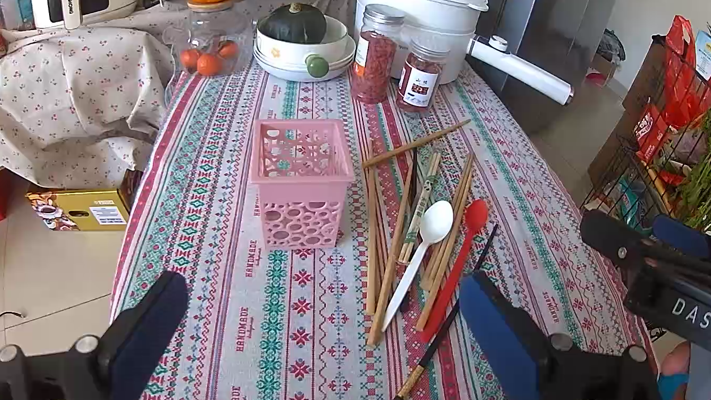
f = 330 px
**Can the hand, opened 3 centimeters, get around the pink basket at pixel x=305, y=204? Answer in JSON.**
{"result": false}

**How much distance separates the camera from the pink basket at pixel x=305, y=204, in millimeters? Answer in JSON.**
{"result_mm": 258}

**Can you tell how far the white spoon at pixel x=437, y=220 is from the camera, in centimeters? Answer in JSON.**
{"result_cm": 33.0}

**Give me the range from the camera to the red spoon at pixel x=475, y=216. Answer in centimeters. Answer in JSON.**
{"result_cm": 34.5}

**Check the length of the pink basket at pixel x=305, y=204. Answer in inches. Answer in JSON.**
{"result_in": 4.6}

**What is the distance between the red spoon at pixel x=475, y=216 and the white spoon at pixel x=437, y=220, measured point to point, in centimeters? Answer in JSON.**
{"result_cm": 5.6}

